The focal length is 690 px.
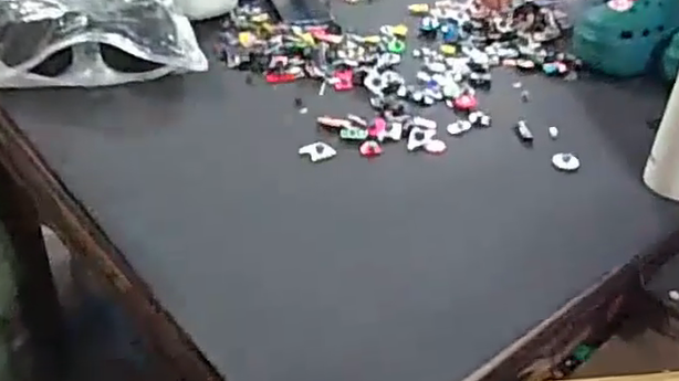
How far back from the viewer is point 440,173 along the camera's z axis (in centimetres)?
76.8

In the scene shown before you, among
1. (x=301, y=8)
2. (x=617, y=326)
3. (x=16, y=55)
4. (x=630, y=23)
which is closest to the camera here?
(x=617, y=326)

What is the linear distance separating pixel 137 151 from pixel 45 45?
0.590ft

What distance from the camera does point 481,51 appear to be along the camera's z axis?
100.8 centimetres

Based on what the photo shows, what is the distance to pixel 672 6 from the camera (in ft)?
3.096

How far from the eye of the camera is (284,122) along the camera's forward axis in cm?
80.9

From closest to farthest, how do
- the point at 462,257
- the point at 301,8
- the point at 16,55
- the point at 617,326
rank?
the point at 617,326, the point at 462,257, the point at 16,55, the point at 301,8

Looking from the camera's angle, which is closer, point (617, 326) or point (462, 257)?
point (617, 326)

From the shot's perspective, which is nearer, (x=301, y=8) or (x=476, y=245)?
(x=476, y=245)

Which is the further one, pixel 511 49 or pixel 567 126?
pixel 511 49

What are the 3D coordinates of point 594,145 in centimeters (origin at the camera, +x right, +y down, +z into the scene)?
(30.6, -5.4, 80.8)

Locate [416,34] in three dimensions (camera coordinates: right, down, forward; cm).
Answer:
(12.0, -24.2, 105.6)

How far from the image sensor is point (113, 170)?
2.519ft

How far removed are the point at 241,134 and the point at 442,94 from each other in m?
0.273

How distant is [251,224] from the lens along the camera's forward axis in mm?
785

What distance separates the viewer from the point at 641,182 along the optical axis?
73.8cm

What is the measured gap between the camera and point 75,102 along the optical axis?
0.903 metres

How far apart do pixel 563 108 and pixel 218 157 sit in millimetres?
448

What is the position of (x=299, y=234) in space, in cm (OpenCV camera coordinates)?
(-4.4, 4.9, 78.5)

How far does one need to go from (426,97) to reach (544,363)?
38.5 centimetres

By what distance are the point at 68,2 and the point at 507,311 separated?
62.6 centimetres

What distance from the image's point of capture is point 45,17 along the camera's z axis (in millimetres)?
816

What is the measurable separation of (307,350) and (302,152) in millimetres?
218
